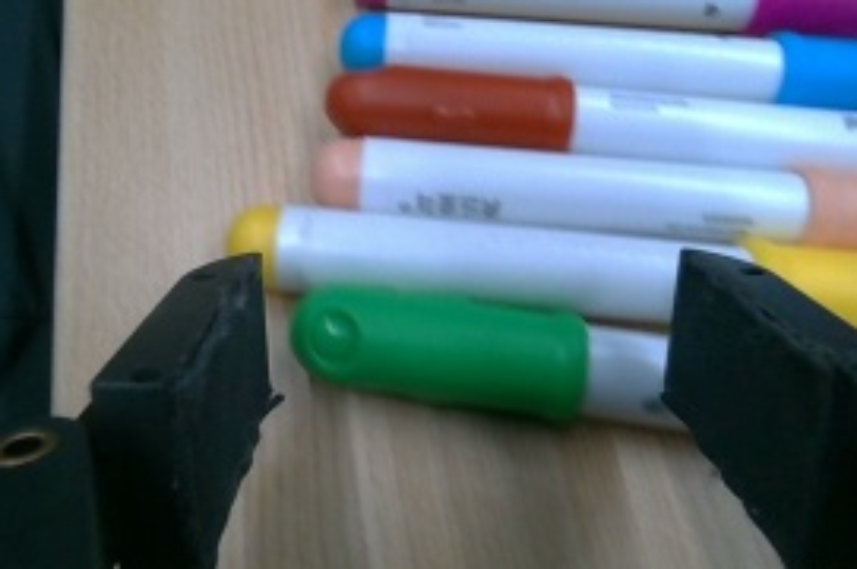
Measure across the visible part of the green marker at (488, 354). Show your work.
Actual size ≈ 1.7 cm
Opposite edges: (480, 406), (496, 303)
Size in pixels = √((496 − 480)² + (406 − 303)²) = 104 px
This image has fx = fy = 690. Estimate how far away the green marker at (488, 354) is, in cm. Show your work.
Distance = focal length × actual size ÷ size in pixels = 690 × 1.7 ÷ 104 = 11.3 cm
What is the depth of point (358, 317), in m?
0.11
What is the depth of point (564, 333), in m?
0.11
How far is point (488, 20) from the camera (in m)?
0.14
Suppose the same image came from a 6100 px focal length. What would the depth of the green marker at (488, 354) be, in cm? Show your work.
Distance = focal length × actual size ÷ size in pixels = 6100 × 1.7 ÷ 104 = 99.7 cm
